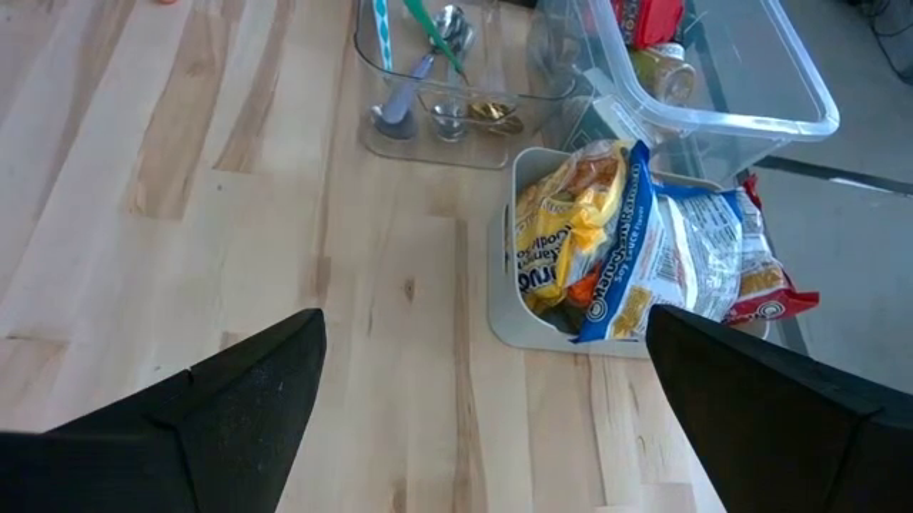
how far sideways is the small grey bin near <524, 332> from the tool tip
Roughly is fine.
Measured left/right from the fingertips, the small grey bin near <524, 332> sits 4 cm right.

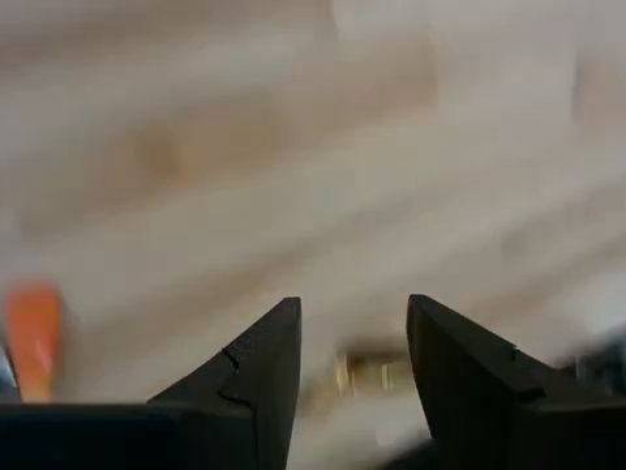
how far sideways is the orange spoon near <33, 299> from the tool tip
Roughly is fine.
Measured left/right from the fingertips, the orange spoon near <33, 299> sits 14 cm left.

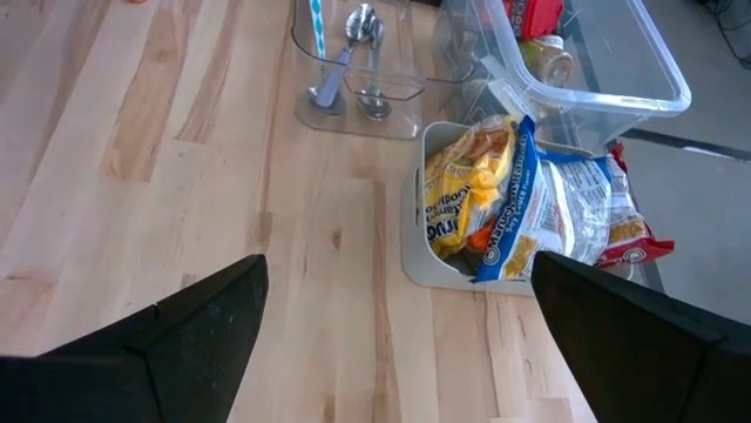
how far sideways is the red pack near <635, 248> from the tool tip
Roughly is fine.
Measured left/right from the fingertips, the red pack near <635, 248> sits 21 cm right.

